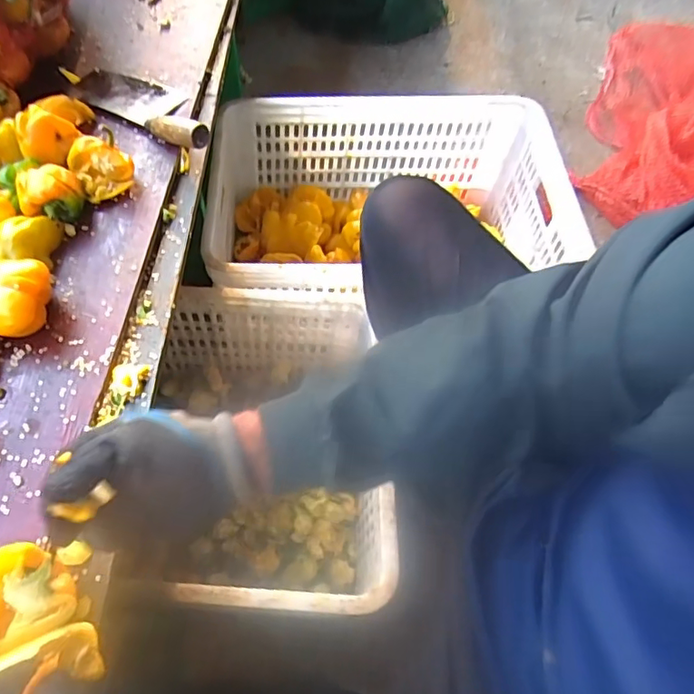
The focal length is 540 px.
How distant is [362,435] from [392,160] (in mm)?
702

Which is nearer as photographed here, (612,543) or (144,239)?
(612,543)

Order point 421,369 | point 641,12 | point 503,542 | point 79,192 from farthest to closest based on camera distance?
point 641,12, point 79,192, point 503,542, point 421,369

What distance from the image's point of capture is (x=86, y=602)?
1.369 feet

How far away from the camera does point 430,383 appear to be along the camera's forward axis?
379mm

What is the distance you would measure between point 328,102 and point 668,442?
28.13 inches

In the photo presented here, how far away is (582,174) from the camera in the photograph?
44.22 inches

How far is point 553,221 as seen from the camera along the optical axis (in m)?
0.795

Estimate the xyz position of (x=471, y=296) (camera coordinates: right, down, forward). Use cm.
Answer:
(11.8, -5.3, 55.9)

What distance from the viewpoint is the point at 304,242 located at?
3.118 feet

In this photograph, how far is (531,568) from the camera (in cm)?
43.2

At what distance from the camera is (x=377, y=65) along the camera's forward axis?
4.347 feet

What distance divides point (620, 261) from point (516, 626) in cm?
27.0

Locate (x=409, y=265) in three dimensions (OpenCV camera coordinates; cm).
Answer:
(6.0, -8.7, 57.4)

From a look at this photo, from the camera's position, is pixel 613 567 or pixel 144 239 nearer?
pixel 613 567

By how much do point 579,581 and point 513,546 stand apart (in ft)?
0.258

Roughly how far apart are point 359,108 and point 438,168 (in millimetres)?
198

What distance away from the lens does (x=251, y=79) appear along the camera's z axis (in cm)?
122.8

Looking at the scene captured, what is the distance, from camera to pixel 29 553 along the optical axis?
1.267 ft

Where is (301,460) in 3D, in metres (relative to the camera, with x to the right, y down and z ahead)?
(-0.034, 0.076, 0.376)

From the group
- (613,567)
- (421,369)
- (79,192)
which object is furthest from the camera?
(79,192)

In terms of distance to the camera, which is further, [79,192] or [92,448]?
[79,192]

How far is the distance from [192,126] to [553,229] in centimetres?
51.1
